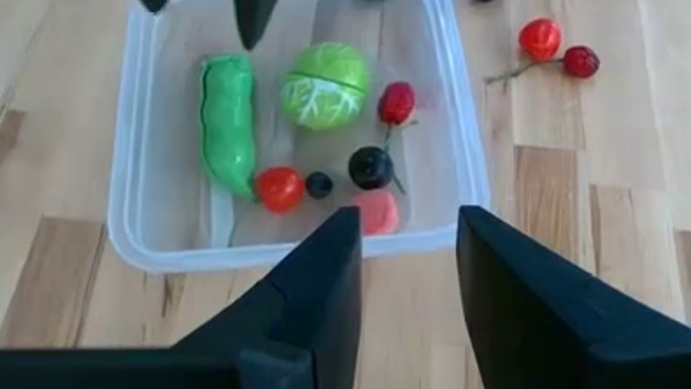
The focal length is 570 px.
- If this photo were flipped left to right, would the red cherry at <581, 58> appear to the right or left of the green ball?
- left
- Suppose a drawer is sized exactly for the green ball. Could the red tomato at <279, 186> go in it?
- yes
- After releasing the green pod, which way in the camera image should the wrist move to get to the red cherry at <581, 58>, right or left?
- right
- For a close-range photo scan at the same distance, which of the green ball or the red tomato at <279, 186> would take fewer shots to cover completely?
- the red tomato
